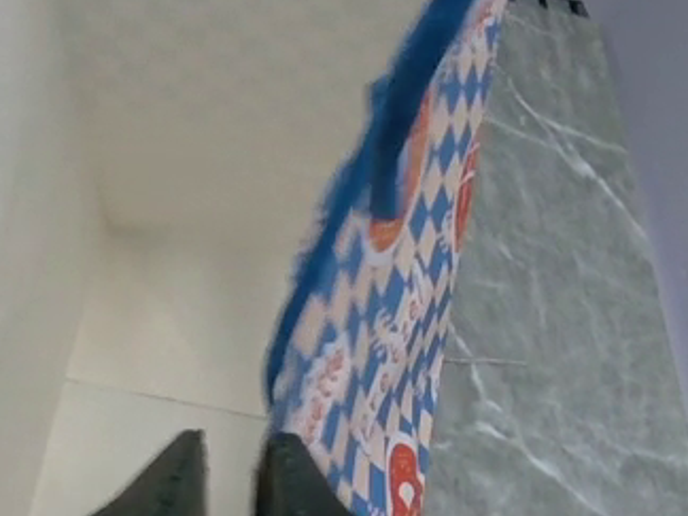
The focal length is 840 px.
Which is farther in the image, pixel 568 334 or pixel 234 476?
pixel 568 334

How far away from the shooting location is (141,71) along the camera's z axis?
1.122ft

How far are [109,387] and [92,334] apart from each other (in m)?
0.029

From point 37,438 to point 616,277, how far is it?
15.59 inches

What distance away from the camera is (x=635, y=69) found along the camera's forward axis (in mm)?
642

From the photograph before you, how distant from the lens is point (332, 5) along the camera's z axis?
0.305m

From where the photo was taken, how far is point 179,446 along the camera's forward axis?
133 mm

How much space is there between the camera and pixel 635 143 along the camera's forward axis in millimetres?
637

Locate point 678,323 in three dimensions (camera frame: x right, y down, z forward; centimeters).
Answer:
(22.5, 4.6, 58.4)

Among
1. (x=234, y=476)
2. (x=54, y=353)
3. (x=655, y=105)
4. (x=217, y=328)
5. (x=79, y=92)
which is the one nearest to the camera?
(x=79, y=92)

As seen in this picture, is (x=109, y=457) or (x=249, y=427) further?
(x=249, y=427)

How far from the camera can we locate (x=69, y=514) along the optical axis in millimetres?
381

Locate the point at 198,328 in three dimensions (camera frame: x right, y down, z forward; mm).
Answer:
(-79, 38, 447)

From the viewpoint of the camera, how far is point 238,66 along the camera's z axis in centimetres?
33.7

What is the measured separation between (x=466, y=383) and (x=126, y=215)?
221 mm

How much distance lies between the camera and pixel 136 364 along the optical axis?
425 millimetres

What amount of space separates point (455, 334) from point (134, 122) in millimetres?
239
